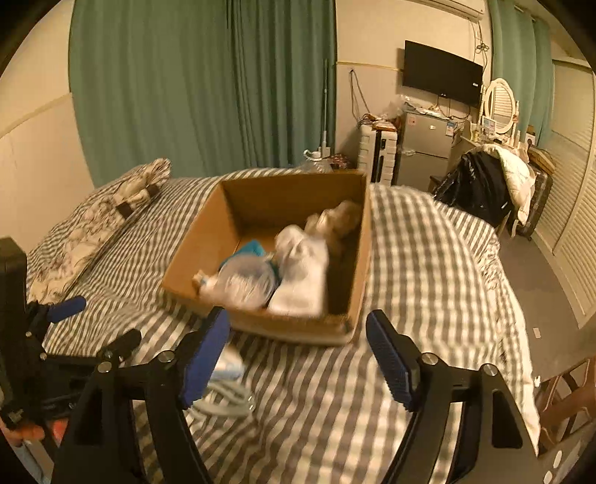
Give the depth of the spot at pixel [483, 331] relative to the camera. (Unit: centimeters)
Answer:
19.6 centimeters
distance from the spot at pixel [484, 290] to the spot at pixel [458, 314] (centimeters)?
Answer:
6.8 centimeters
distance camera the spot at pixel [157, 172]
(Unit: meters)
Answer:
0.521 meters
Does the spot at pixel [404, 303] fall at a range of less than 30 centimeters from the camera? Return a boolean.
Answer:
true
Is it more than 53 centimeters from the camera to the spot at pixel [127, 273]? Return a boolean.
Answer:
false
